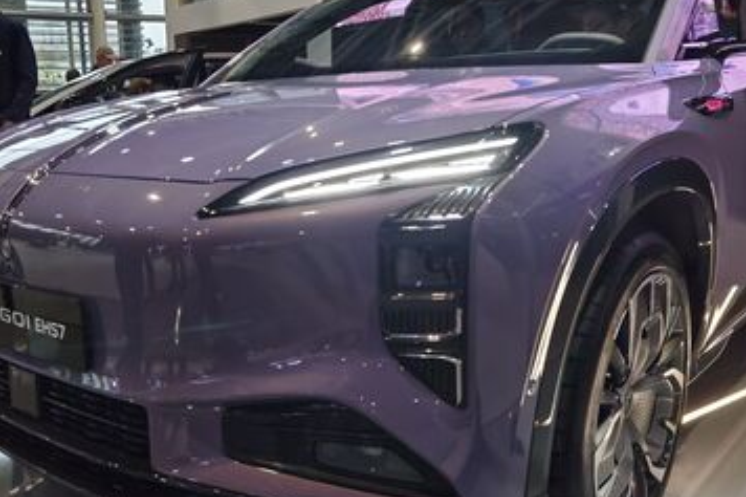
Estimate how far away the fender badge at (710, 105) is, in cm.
178.3
